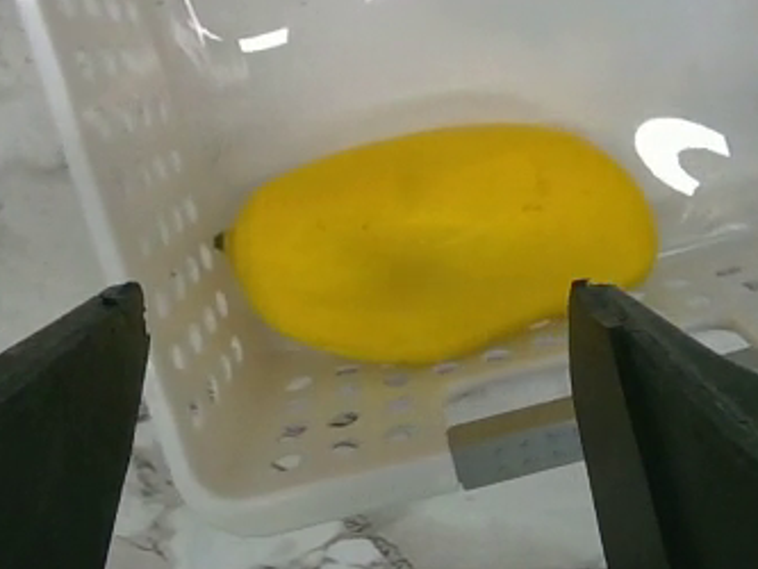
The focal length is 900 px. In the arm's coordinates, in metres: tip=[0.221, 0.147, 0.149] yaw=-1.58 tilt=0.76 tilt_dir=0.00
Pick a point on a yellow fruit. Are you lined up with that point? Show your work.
Yellow fruit: pixel (413, 249)
Going straight down, the gripper lands at: (378, 230)
Error right in the image ≈ 0.009 m
Error up in the image ≈ -0.005 m
Image right, in the arm's axes = (cos(yaw), sin(yaw)) = (cos(-1.58), sin(-1.58)) = (-0.009, -1.000)
Image up, in the arm's axes = (-sin(yaw), cos(yaw)) = (1.000, -0.009)
Move = error right × image right + error up × image up = 0.009 × (-0.009, -1.000) + (-0.005) × (1.000, -0.009) = (-0.005, -0.009) m
Target = tip + move = (0.221, 0.147) + (-0.005, -0.009) = (0.216, 0.138) m
Length of the move = √((-0.005)² + (-0.009)²) = 0.010 m
Lined up (within 0.02 m)? 0.010 < 0.02, so yes
